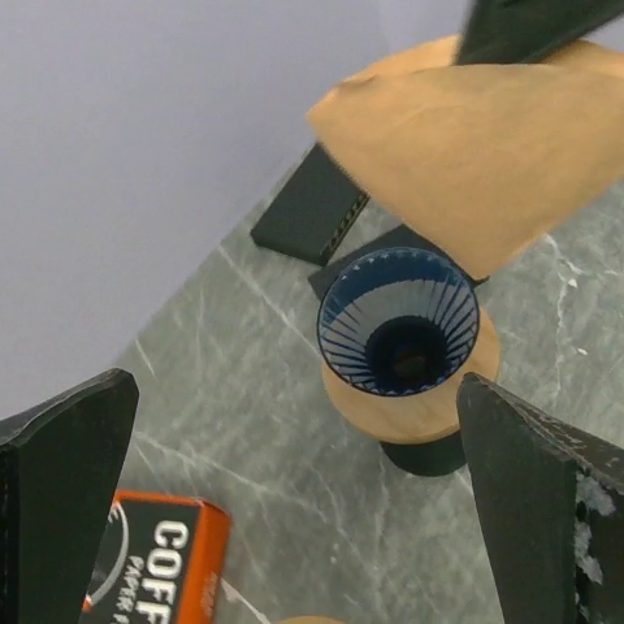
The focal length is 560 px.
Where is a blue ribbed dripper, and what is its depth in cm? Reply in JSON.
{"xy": [401, 306], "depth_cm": 38.4}
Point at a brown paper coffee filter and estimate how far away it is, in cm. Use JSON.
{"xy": [485, 148], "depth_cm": 20.9}
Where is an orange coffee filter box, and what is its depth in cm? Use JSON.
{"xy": [163, 542], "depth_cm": 45.1}
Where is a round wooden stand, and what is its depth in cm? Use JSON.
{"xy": [412, 423], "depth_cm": 35.2}
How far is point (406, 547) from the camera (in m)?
0.45
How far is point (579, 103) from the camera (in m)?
0.19
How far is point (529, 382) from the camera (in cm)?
49.4
